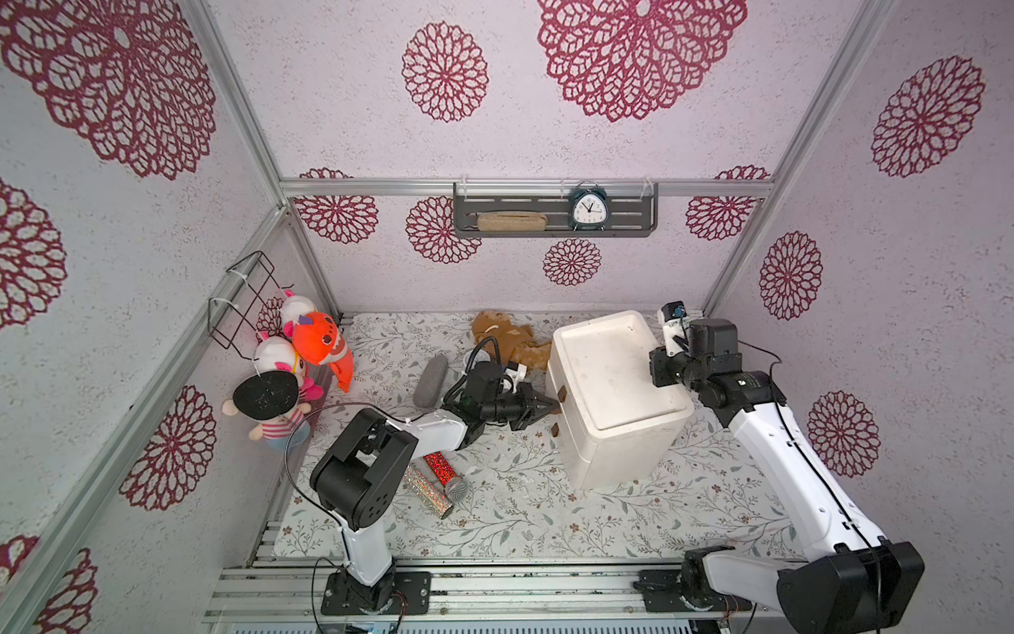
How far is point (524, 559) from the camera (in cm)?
80.3
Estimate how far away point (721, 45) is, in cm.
75.2
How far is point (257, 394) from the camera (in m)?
0.773
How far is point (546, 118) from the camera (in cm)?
84.6
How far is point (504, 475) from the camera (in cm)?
91.1
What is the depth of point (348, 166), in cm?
91.9
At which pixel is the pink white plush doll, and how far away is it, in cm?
(282, 353), 87.0 cm
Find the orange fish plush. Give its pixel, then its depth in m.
(318, 336), 0.905 m
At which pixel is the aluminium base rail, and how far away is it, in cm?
(253, 594), 76.8 cm
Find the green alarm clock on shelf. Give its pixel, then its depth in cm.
(589, 206), 91.8 cm
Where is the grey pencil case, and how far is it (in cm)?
(431, 380), 105.4 cm
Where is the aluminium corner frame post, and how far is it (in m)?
(869, 17), 0.701 m
